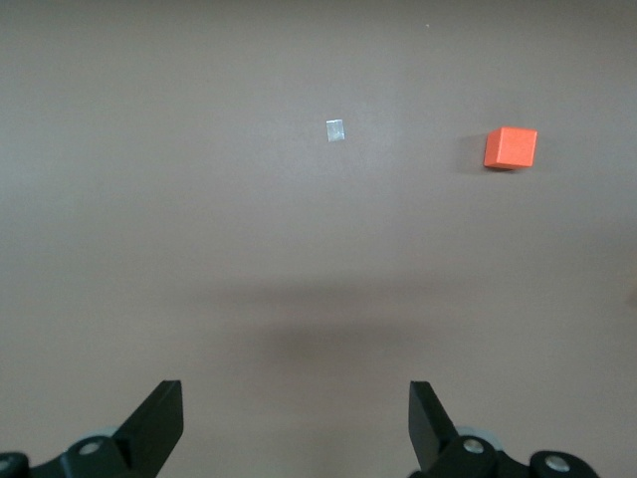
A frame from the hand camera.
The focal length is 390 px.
### Is the point at (42,451) at less than 50 cm from the camera?
No.

### Quick one: depth of the point at (89,257) (centimetres)?
Roughly 60.3 cm from the viewpoint.

### Camera distance of the point at (338,398) (centimetres)?
I'd estimate 62.3 cm.

